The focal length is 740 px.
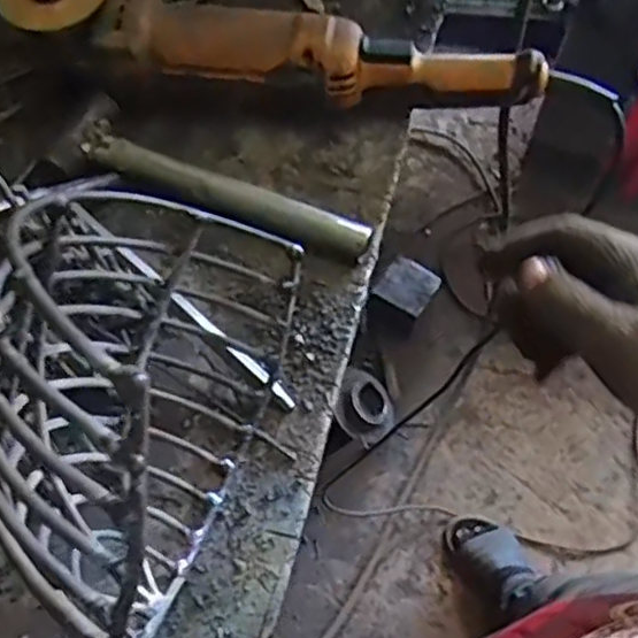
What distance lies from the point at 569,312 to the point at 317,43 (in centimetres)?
26.7

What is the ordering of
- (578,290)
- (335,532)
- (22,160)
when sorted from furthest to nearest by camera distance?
(335,532)
(22,160)
(578,290)

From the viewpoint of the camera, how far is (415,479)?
134.0 centimetres

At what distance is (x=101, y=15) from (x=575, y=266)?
14.14 inches

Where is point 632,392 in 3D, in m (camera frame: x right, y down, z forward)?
(0.151, 0.036, 0.361)

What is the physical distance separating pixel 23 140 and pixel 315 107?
0.22m

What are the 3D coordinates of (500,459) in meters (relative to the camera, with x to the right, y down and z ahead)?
(0.333, 0.258, 1.364)

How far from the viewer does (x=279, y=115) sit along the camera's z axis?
0.57m

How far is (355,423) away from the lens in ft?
4.25

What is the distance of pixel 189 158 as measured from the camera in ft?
1.84

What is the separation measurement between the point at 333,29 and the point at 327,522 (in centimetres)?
93.8

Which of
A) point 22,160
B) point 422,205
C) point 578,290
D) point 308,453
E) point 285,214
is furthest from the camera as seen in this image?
point 422,205

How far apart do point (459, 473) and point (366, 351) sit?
0.921 ft

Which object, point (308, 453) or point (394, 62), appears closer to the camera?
point (308, 453)

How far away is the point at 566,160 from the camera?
1483 millimetres

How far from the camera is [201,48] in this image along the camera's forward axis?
1.681 ft

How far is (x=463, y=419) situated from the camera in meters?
1.38

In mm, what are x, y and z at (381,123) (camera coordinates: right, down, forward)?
(46, -145, 557)

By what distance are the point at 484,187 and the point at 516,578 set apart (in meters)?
0.84

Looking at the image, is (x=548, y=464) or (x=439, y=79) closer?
(x=439, y=79)

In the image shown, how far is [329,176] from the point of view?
0.54 metres

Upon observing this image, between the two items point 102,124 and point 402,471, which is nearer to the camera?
point 102,124

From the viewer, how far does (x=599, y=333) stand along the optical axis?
35.5cm
